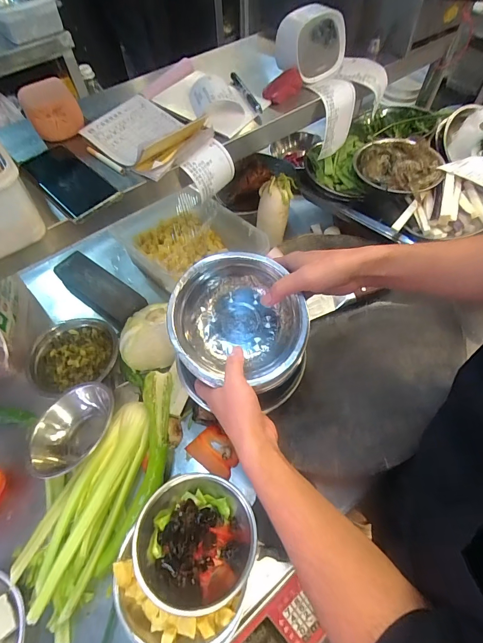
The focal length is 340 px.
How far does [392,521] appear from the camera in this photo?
507 millimetres

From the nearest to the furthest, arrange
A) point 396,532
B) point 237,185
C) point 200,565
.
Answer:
point 200,565 < point 396,532 < point 237,185

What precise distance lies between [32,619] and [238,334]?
0.42 m

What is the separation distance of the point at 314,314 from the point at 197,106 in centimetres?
40.1

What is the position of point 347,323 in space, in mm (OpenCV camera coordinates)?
(191, 3, 619)

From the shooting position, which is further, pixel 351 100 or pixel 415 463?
pixel 351 100

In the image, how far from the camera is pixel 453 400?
0.45 m

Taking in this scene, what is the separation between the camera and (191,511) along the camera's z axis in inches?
17.94

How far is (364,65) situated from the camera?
0.68 metres

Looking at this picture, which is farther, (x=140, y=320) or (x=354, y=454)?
(x=140, y=320)

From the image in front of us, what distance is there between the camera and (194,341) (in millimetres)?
460

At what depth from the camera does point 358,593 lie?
261mm

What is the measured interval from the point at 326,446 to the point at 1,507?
53.0 centimetres

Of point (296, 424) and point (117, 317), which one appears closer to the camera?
point (296, 424)

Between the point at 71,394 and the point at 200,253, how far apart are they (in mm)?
418

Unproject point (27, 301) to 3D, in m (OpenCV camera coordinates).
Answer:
(-0.480, -0.046, 0.768)

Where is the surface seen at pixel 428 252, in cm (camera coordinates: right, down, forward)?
(22.0, -8.1, 40.3)

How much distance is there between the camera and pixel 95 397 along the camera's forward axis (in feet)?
1.89

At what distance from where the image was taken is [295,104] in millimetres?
642

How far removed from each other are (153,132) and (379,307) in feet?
1.61

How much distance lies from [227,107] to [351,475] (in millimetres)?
599

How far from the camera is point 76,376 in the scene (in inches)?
25.09

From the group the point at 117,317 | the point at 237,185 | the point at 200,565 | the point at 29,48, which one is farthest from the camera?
the point at 29,48
